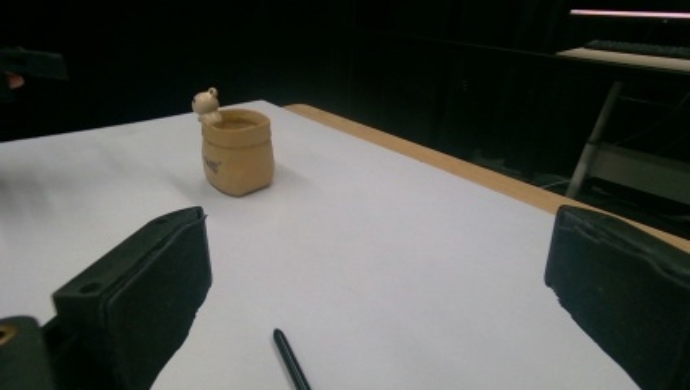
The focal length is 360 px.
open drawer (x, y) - not in frame
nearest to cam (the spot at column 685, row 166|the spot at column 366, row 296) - the spot at column 366, row 296
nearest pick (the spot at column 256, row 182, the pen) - the pen
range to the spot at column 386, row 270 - 29.7 cm
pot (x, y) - column 238, row 151
